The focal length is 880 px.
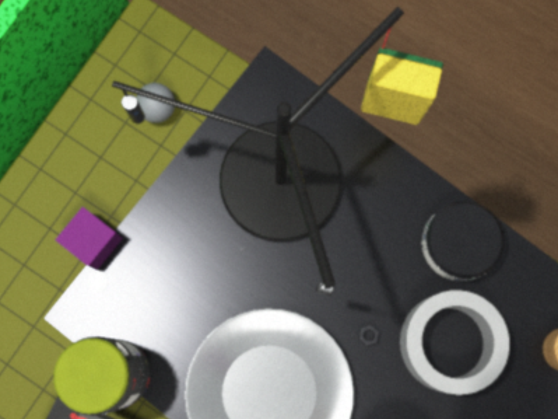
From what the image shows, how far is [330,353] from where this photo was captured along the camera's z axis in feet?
3.101

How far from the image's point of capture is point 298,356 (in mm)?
956

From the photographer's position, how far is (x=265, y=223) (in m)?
0.970

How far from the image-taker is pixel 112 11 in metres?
1.108

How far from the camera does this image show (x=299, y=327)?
0.950 m

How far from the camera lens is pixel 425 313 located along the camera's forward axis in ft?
3.022

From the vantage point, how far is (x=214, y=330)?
3.100 feet

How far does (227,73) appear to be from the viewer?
1016mm

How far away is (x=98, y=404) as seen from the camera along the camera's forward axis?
2.669ft
